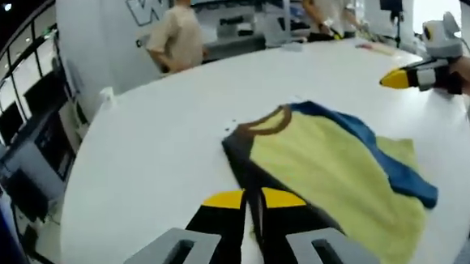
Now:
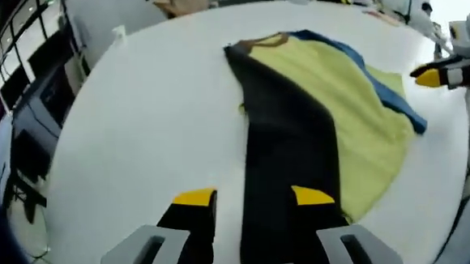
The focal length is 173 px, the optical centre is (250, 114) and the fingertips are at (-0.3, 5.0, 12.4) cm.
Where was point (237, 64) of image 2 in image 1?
[238, 169]
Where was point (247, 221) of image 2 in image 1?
out of view
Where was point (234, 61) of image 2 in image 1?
[235, 164]
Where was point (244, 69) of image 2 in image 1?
[247, 176]
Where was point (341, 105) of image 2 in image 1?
[354, 210]
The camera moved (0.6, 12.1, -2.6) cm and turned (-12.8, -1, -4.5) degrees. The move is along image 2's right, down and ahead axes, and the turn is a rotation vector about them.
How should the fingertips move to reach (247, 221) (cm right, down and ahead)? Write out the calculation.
Match in image 1: out of view, so can't triangulate
Estimated depth ≈ 14.0 cm
Right of the camera ≈ -0.3 cm
Down from the camera ≈ 10.1 cm
From the fingertips = (right, down, depth) - fingertips = (-0.3, 10.1, 14.0) - (-0.3, 5.0, 12.4) = (0.0, 5.1, 1.6) cm
Between the fingers? no
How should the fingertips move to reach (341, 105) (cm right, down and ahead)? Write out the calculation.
Match in image 1: (354, 210)
Lens distortion: too large to triangulate
Estimated depth ≈ 24.1 cm
Right of the camera ≈ 14.1 cm
Down from the camera ≈ -1.4 cm
From the fingertips = (right, down, depth) - fingertips = (14.1, -1.4, 24.1) - (-0.3, 5.0, 12.4) = (14.4, -6.4, 11.7) cm
Between the fingers? no
